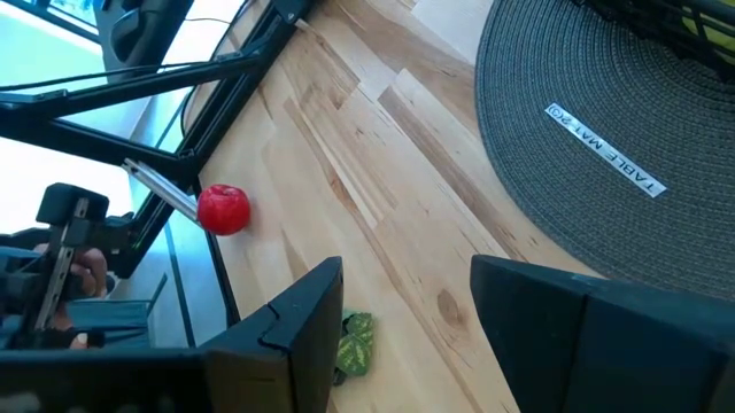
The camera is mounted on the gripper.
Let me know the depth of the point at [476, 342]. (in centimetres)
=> The camera is 28.4cm from the point at [476, 342].
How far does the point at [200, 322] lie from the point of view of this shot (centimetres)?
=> Depth: 52.4cm.
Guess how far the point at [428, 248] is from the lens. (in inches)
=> 12.8in.
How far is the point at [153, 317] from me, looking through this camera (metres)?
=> It's 2.454m away.
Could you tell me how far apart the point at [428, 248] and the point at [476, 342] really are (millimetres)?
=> My estimate is 85mm.
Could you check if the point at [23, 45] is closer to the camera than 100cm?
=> No
